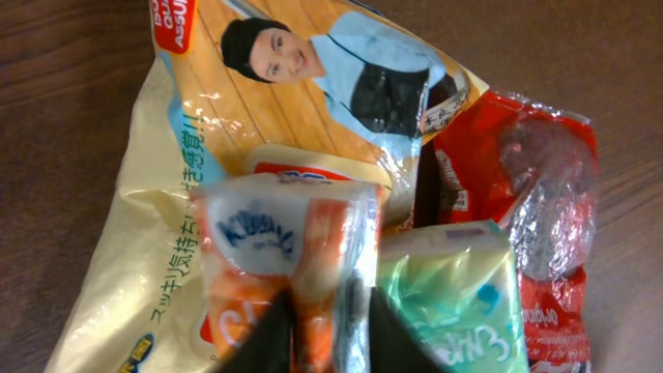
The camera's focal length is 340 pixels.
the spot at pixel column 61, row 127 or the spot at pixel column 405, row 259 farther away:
the spot at pixel column 61, row 127
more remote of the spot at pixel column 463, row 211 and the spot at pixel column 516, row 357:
the spot at pixel column 463, row 211
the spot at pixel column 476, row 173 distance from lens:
6.0 inches
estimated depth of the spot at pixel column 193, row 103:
3.7 inches
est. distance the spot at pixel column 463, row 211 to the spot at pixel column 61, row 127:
6.9 inches
